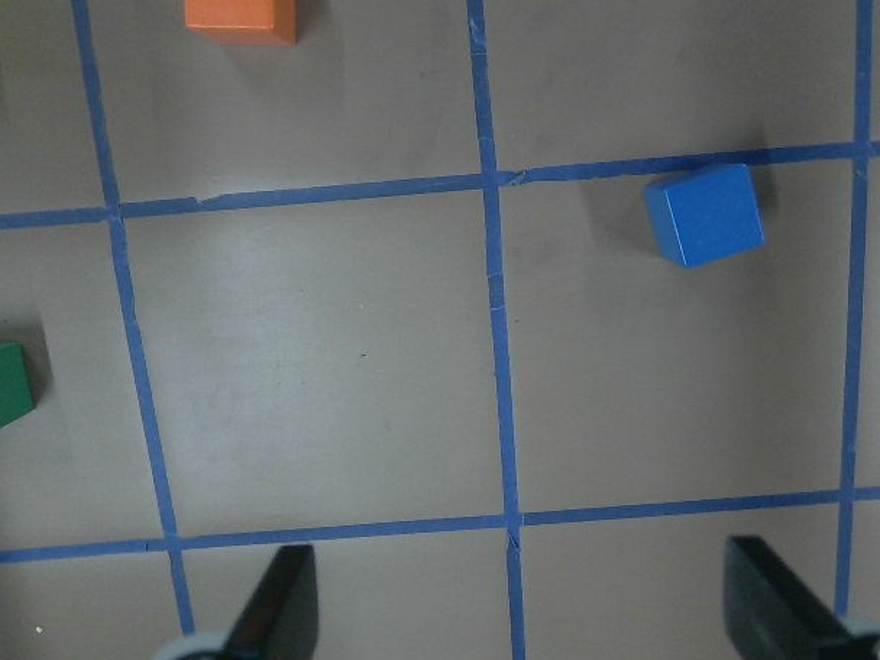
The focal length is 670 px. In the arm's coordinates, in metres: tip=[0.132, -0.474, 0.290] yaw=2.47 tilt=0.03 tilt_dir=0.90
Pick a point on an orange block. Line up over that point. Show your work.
Orange block: pixel (239, 5)
Where the gripper would land: (487, 341)
Offset right in the image ≈ -0.131 m
Offset up in the image ≈ 0.199 m
Image right, in the arm's axes = (cos(yaw), sin(yaw)) = (cos(2.47), sin(2.47)) = (-0.783, 0.622)
Image up, in the arm's axes = (-sin(yaw), cos(yaw)) = (-0.622, -0.783)
Move = offset right * image right + offset up * image up = -0.131 * (-0.783, 0.622) + 0.199 * (-0.622, -0.783) = (-0.021, -0.237) m
Target = tip + move = (0.132, -0.474) + (-0.021, -0.237) = (0.111, -0.711) m
Distance to move = sqrt((-0.021)^2 + (-0.237)^2) = 0.238 m
Lined up to begin with (within 0.02 m)? 0.238 >= 0.02, so no
